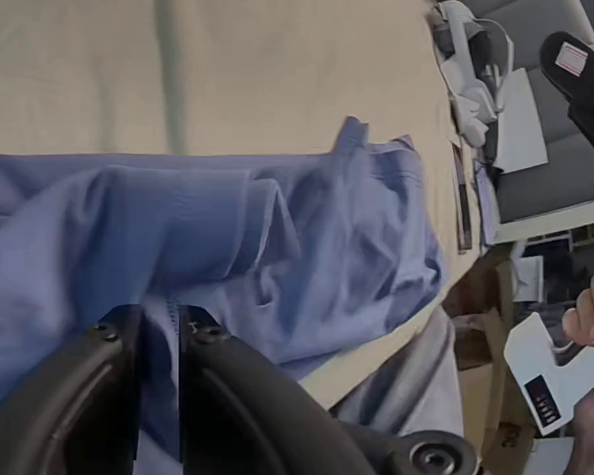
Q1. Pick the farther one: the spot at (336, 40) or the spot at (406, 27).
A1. The spot at (406, 27)

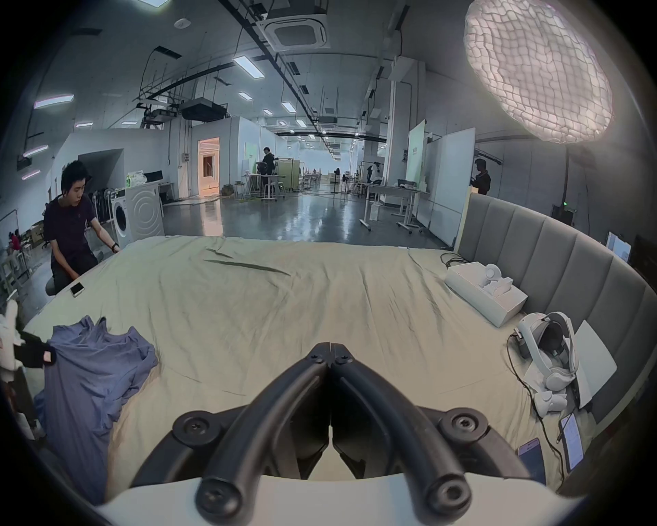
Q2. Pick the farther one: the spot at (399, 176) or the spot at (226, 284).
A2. The spot at (399, 176)

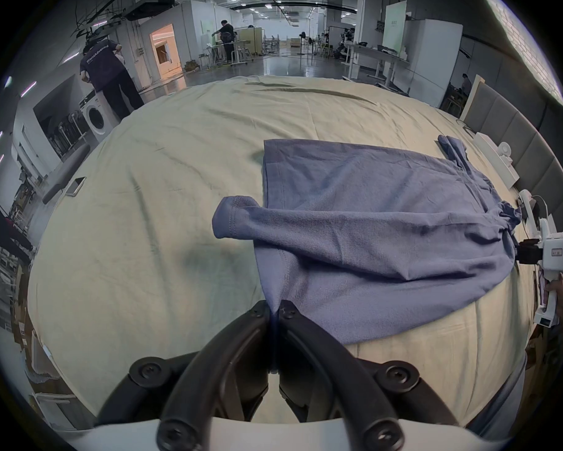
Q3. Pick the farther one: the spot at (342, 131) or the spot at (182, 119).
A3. The spot at (182, 119)

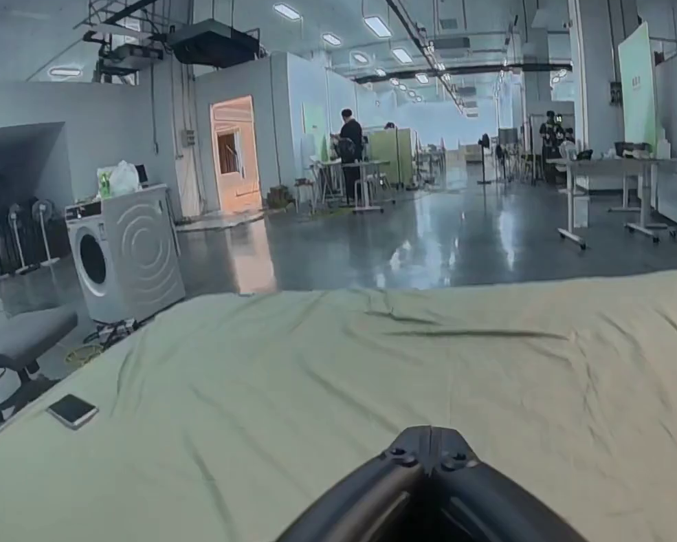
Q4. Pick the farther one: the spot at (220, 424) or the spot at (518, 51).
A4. The spot at (518, 51)

